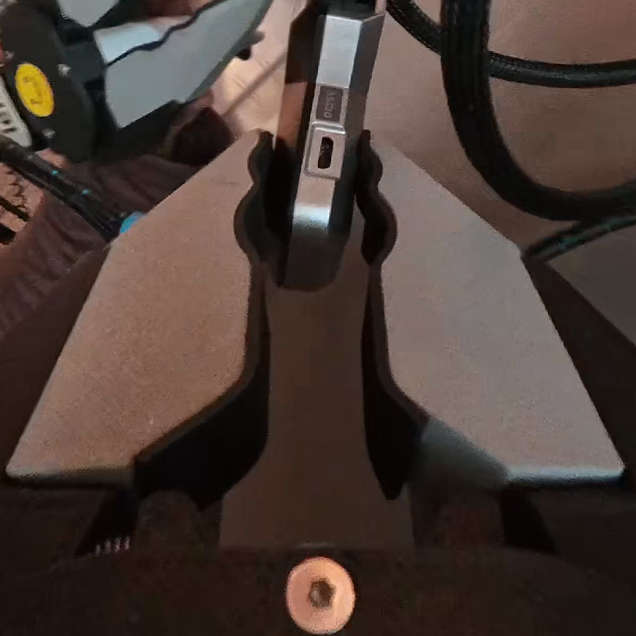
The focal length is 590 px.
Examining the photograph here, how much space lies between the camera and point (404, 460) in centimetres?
7.8

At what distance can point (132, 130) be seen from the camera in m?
0.240

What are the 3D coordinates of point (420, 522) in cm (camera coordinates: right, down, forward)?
(2.9, 5.4, 18.4)

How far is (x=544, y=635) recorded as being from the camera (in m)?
0.054

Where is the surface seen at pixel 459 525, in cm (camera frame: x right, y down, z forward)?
(1.4, 1.9, 6.4)

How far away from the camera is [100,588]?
0.056 metres

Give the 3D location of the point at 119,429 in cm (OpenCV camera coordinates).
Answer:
(-2.3, 1.1, 7.2)

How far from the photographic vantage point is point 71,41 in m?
0.236

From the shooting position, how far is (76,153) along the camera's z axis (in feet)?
0.872

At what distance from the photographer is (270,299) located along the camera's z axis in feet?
0.922

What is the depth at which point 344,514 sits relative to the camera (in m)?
0.203

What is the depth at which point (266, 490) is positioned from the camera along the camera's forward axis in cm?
22.9
